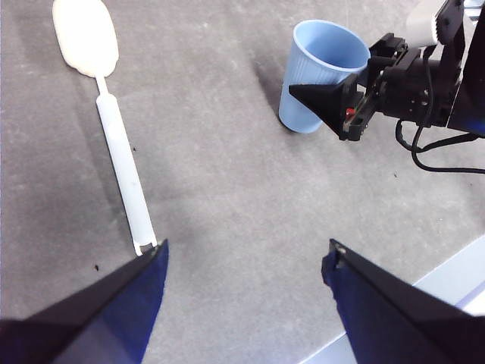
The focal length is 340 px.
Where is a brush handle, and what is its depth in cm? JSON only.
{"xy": [122, 159], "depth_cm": 32.6}
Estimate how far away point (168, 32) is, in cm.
43.1
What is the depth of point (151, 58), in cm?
40.3
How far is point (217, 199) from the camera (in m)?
0.357
